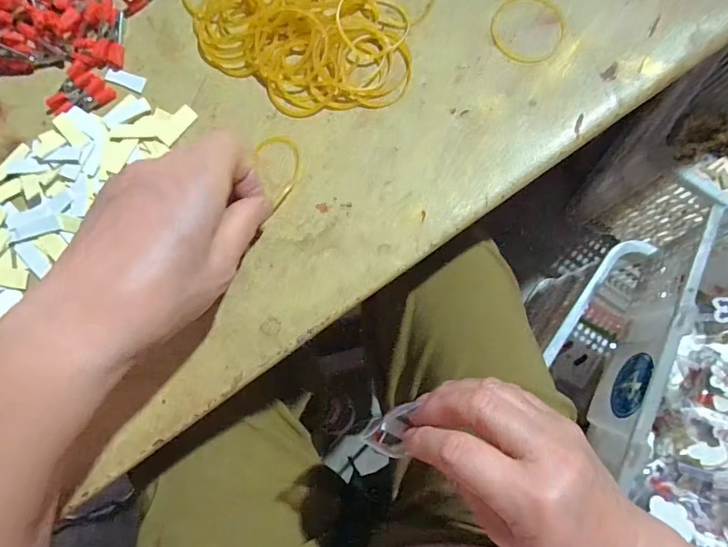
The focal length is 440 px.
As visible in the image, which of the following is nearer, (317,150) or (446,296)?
(317,150)

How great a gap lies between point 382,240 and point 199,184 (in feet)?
0.376

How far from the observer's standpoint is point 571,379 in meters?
0.890

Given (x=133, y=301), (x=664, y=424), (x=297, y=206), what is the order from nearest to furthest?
(x=133, y=301) → (x=297, y=206) → (x=664, y=424)

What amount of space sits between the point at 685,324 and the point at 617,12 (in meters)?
0.361

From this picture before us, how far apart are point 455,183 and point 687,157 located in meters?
0.966

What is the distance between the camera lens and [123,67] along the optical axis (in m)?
0.300

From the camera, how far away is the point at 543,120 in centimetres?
28.4

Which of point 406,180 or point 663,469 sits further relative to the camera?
point 663,469

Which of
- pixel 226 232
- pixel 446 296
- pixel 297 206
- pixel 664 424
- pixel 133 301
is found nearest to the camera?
pixel 133 301

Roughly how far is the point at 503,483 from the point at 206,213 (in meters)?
0.186

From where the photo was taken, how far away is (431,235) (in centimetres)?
27.4

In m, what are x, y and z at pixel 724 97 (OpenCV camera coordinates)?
(0.699, -0.340, 0.882)

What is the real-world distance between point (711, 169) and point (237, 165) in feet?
3.611

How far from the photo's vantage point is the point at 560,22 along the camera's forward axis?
29.3 cm

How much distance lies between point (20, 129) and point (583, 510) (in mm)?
404

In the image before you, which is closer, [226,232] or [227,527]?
[226,232]

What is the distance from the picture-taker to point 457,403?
228mm

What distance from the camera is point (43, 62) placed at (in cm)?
30.1

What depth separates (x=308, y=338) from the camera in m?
0.266

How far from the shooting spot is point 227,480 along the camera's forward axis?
36.5 centimetres

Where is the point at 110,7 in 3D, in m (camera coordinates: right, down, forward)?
(-0.167, -0.174, 0.293)

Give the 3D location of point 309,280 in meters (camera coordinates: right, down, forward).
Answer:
(-0.034, 0.005, 0.272)
